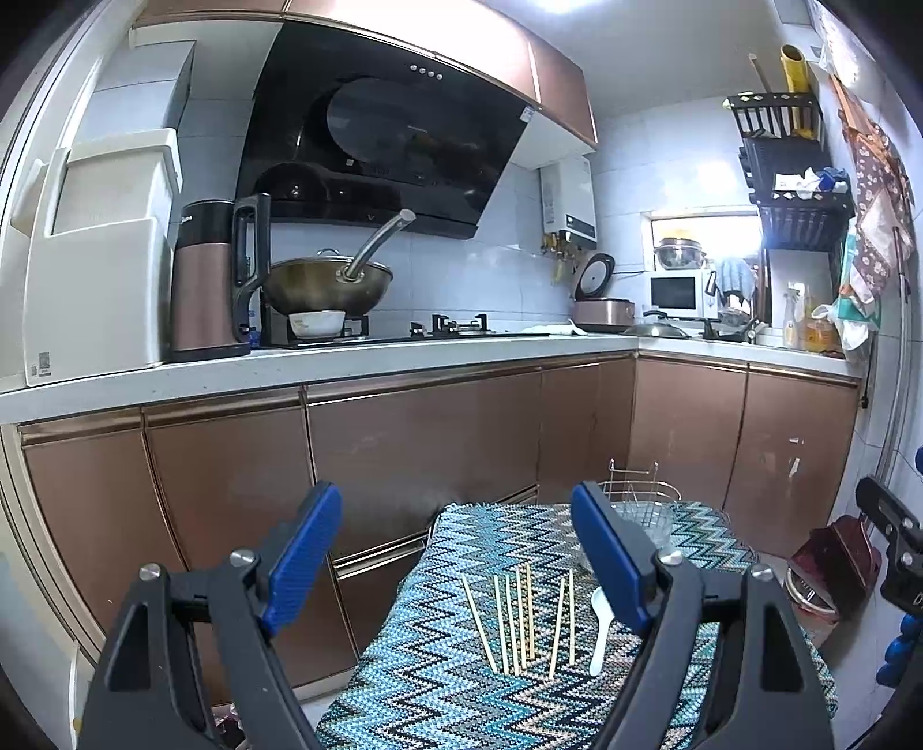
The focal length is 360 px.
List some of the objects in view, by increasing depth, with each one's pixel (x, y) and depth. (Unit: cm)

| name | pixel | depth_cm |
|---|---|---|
| white plastic spoon | [600, 604] | 38.9 |
| brown electric kettle | [213, 287] | 43.2 |
| white bowl | [325, 323] | 62.2 |
| black range hood | [345, 127] | 66.8 |
| white microwave | [690, 293] | 141.6 |
| white water heater | [568, 206] | 153.8 |

